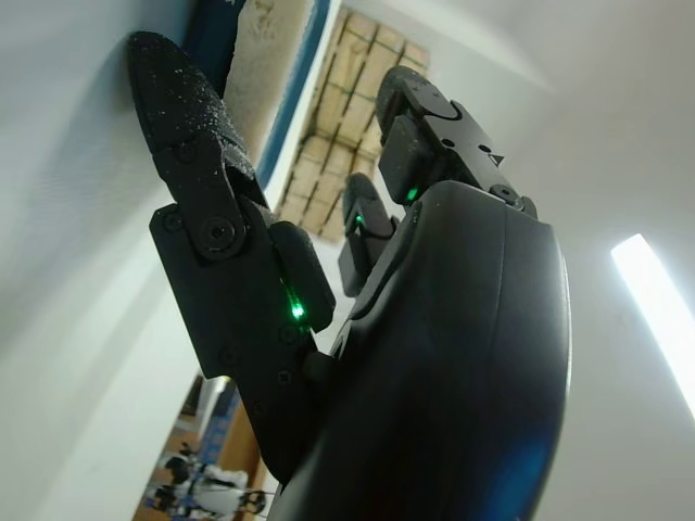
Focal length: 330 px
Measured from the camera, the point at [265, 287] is 72 millimetres away.
